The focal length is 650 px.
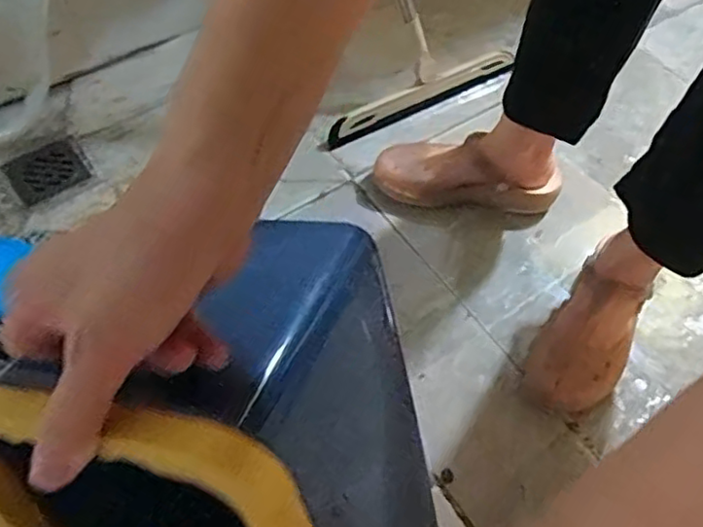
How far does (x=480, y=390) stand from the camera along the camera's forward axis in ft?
2.521

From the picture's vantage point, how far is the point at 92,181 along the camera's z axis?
3.110 ft

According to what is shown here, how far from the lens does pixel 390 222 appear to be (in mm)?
891

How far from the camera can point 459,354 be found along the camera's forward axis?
0.789 meters

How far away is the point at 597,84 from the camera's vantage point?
27.05 inches

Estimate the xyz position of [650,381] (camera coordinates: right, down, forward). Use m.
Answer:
(0.368, 0.143, 0.777)

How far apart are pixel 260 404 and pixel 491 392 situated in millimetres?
514

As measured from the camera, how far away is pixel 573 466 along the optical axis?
0.718m

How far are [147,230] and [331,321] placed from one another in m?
0.140

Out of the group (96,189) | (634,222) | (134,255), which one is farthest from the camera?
(96,189)

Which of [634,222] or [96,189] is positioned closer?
[634,222]

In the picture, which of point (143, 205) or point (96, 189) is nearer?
point (143, 205)

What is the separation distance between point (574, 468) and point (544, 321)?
176mm

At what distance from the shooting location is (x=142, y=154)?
3.205 feet

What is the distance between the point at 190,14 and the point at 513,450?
0.812 m

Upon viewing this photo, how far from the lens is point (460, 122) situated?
40.11 inches

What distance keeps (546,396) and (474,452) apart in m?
0.107

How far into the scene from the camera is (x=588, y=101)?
2.332 feet

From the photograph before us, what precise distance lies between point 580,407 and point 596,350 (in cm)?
6.9

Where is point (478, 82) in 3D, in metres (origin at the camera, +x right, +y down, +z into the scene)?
(0.211, -0.296, 1.031)

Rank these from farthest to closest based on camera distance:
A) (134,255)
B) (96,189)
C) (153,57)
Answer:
(153,57) → (96,189) → (134,255)

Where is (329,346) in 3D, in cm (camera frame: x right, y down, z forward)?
(-1.1, 4.5, 35.2)
